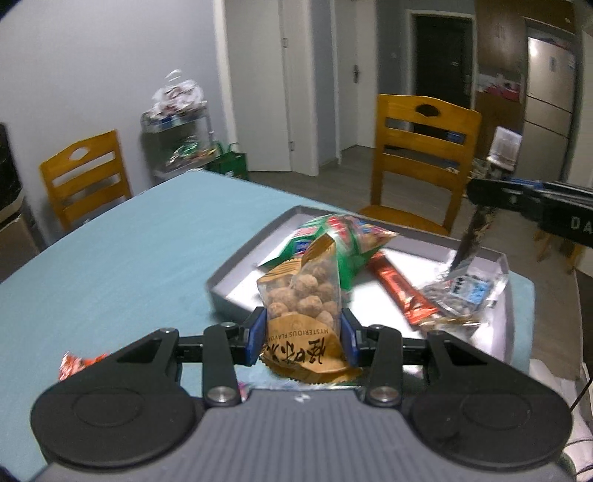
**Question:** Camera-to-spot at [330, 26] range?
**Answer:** 1.95 metres

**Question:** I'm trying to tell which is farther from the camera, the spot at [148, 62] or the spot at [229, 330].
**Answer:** the spot at [148, 62]

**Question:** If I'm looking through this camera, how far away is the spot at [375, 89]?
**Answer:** 2.88 metres

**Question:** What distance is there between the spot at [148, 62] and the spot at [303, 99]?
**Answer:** 1.46 metres

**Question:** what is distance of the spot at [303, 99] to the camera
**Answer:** 2.21 metres

